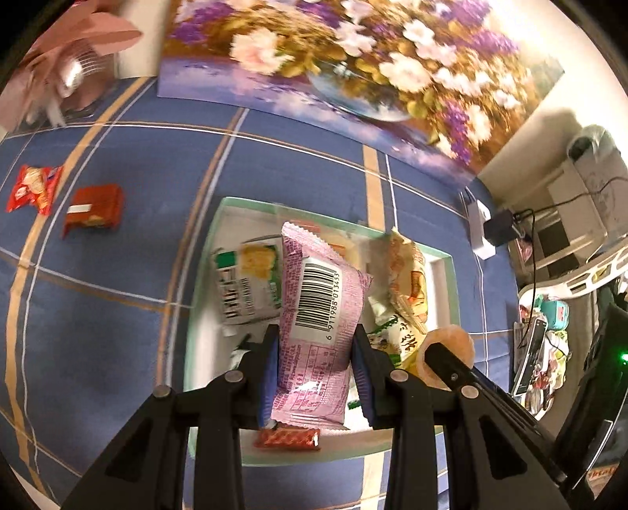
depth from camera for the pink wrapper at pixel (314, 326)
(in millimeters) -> 108 millimeters, roughly.
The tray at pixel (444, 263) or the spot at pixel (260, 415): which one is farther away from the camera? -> I think the tray at pixel (444, 263).
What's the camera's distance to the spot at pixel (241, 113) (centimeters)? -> 28.8 centimeters.
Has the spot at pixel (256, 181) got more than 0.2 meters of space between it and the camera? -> Yes.
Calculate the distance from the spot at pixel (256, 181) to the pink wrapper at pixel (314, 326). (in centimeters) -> Best guess: 20.6 centimeters.
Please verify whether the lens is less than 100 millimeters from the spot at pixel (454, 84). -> No.
